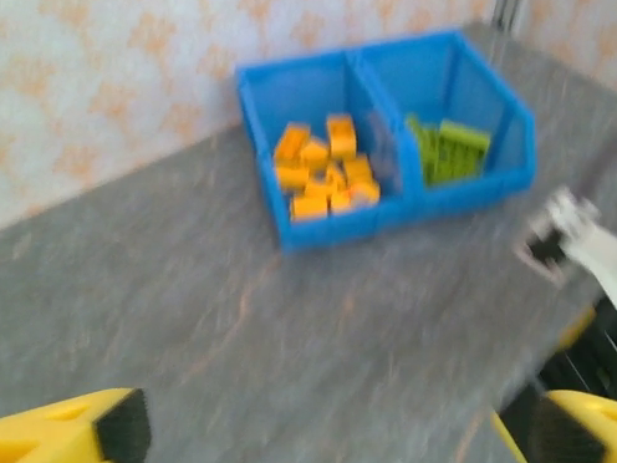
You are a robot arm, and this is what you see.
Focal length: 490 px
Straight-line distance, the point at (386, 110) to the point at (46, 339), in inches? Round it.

17 in

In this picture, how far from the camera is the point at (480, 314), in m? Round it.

0.51 m

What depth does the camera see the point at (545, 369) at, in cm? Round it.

24 cm

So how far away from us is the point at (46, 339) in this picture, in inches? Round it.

21 in

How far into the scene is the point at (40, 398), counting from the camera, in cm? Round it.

48 cm

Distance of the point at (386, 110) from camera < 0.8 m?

yes

